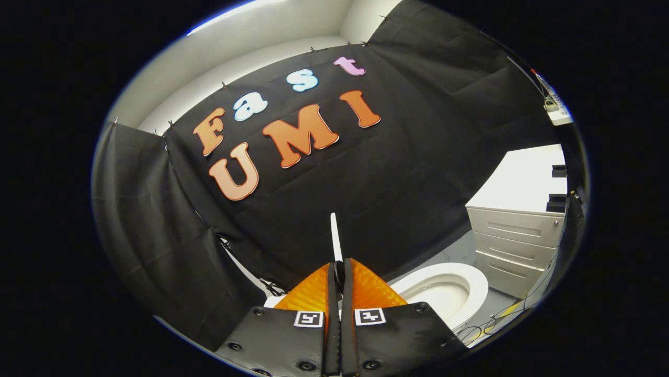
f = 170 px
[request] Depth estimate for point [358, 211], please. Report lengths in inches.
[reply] ~39.9 in
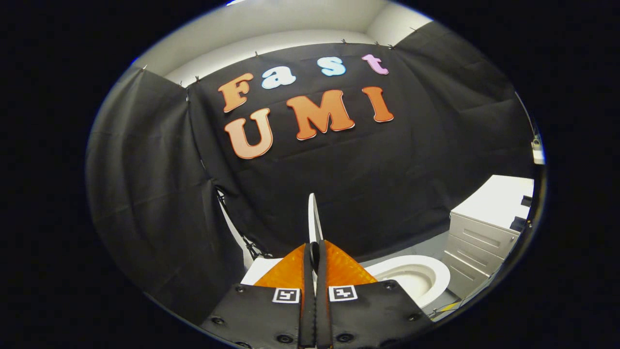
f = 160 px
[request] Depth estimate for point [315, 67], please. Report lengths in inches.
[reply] ~33.3 in
